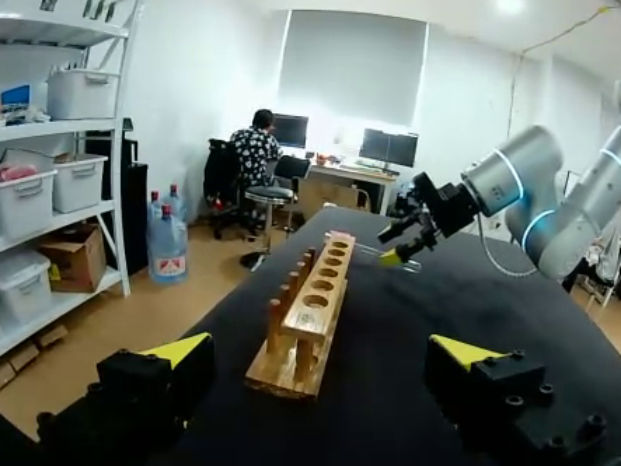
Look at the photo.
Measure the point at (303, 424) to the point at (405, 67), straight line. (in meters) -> 3.07 m
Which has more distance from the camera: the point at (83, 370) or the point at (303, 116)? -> The point at (303, 116)
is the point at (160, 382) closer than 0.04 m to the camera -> No
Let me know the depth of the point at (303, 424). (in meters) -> 0.21 m
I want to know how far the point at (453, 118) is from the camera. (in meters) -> 2.52 m
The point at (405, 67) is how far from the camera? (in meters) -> 2.50 m
